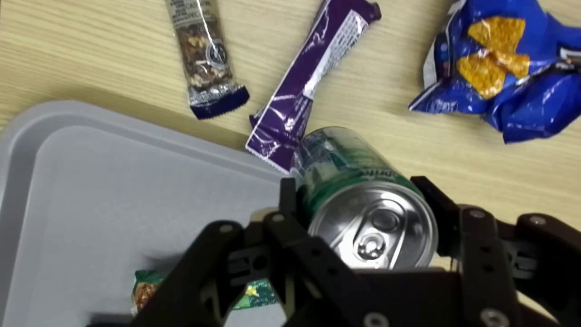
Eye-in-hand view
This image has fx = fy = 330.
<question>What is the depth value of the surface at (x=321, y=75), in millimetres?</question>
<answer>The surface at (x=321, y=75) sits about 229 mm away.</answer>
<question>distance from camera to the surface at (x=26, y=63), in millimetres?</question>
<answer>Maybe 246 mm.</answer>
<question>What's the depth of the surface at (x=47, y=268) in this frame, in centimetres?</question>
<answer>The depth is 27.9 cm.</answer>
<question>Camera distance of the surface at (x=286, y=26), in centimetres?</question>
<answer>Somewhere near 25.6 cm.</answer>
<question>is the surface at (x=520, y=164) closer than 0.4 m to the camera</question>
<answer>Yes</answer>
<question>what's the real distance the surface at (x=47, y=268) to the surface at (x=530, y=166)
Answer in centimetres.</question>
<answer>It comes to 43.0 cm.</answer>
